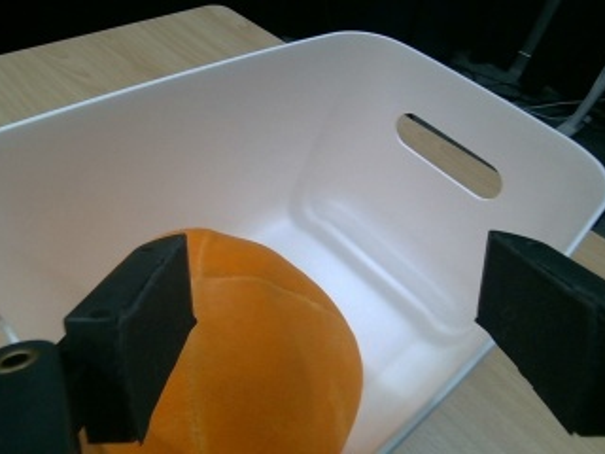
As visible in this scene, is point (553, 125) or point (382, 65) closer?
point (382, 65)

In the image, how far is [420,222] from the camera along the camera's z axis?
0.30 meters

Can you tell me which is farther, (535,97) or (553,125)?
(535,97)

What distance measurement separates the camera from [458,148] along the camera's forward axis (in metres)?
0.44

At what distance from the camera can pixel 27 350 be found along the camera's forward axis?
0.199 ft

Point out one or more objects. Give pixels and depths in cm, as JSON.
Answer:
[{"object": "white plastic bin", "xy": [214, 150], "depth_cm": 25.1}]

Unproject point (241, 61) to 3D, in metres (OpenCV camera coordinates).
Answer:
(-0.033, -0.090, 0.222)

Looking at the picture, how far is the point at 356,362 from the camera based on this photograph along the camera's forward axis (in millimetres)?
166

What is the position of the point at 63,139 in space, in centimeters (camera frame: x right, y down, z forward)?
(-10.6, -3.9, 18.2)

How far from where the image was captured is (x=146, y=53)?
48.4 centimetres

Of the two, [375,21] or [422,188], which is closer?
[422,188]

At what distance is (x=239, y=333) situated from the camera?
0.413 ft

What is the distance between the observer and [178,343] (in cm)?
8.8

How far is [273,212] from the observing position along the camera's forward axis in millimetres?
330

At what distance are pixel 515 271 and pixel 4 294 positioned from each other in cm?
19.7

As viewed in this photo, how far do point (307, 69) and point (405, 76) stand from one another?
0.207ft

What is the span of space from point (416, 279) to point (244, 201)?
0.14 metres

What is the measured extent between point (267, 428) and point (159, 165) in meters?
0.16
